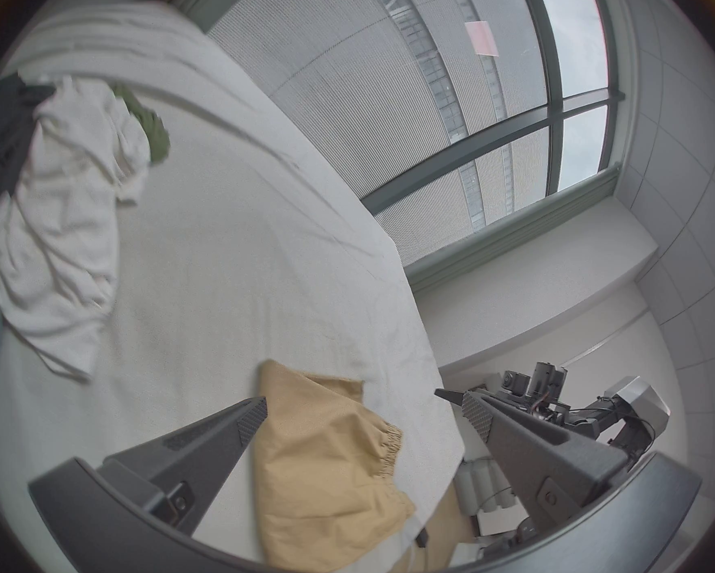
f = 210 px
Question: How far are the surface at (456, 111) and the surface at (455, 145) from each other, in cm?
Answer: ~22.3 centimeters

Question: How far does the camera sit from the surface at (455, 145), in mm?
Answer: ~1149 millimeters

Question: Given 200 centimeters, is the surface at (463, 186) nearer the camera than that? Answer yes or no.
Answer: Yes

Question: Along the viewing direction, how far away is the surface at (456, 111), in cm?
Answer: ~97.6 centimeters

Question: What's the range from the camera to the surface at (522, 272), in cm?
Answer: ~162.8 centimeters

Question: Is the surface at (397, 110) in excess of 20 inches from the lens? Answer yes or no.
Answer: Yes

